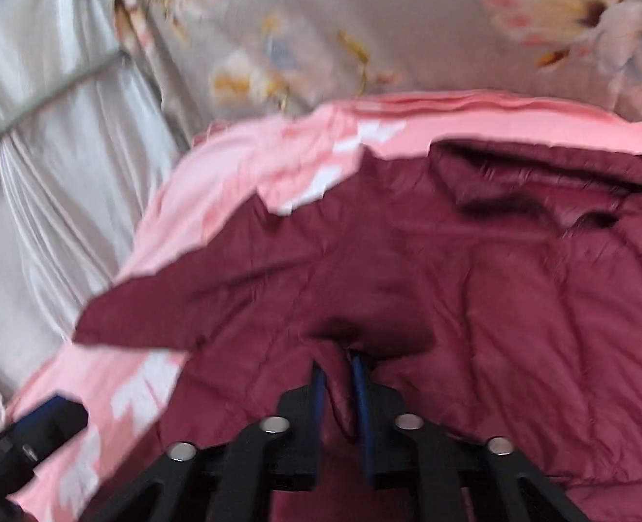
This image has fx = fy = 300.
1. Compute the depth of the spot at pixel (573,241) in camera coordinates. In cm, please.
Around 15.2 cm.
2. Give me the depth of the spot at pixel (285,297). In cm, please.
22.9 cm from the camera.
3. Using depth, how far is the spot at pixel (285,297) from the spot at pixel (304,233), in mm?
Around 78 mm, point to point.
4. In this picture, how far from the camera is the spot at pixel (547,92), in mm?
Maybe 278 mm.
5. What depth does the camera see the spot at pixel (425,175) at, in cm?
I'd say 26.9 cm.
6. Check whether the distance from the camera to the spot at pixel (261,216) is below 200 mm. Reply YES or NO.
NO
